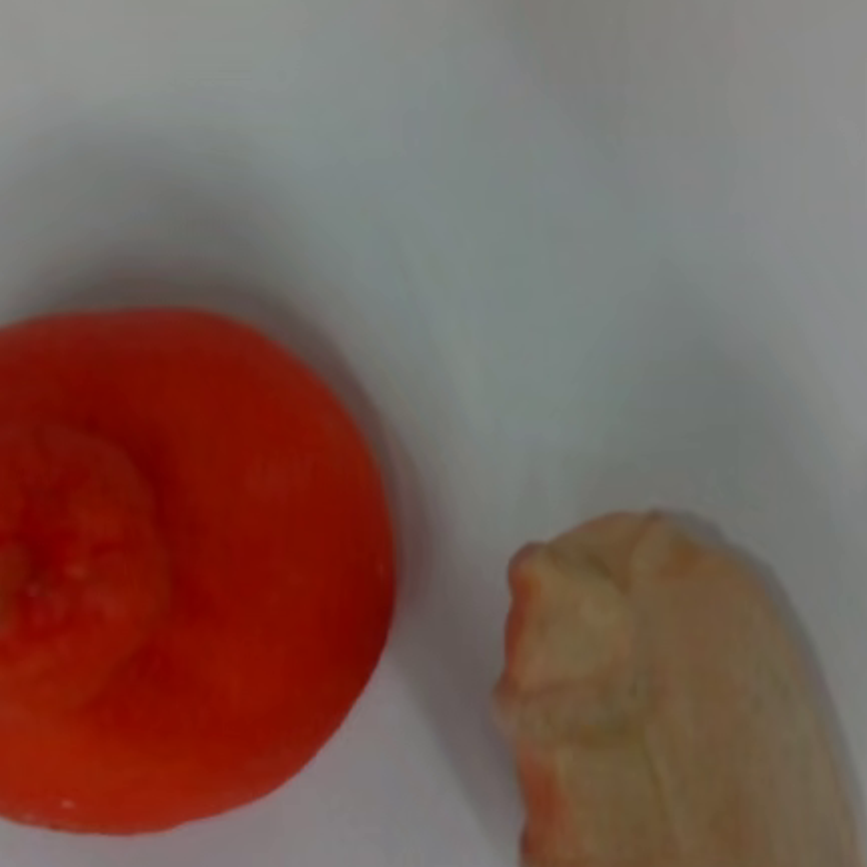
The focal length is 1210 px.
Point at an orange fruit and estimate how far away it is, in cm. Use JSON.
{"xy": [121, 537], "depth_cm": 14.8}
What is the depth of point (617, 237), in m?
0.194
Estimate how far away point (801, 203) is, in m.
0.192
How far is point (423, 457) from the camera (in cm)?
19.4
